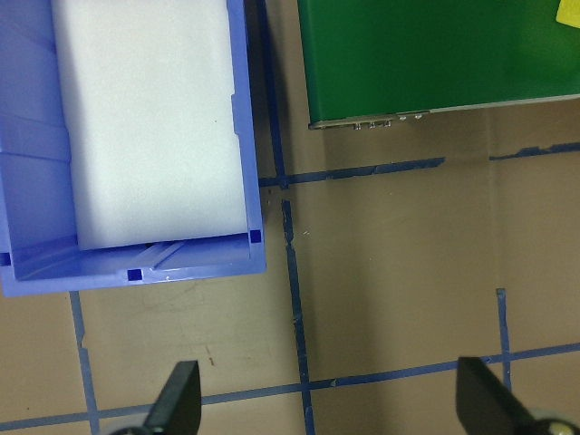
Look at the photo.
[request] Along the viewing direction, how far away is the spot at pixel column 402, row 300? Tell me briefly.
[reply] Roughly 47.7 cm from the viewpoint.
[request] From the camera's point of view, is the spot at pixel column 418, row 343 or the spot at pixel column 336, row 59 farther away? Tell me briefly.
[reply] The spot at pixel column 418, row 343 is further.
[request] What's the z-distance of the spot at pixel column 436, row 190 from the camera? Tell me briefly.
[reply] Maybe 46.5 cm.
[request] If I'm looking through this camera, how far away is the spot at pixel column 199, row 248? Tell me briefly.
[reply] It's 39.5 cm away.
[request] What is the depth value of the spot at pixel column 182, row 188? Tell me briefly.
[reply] Approximately 42.3 cm.
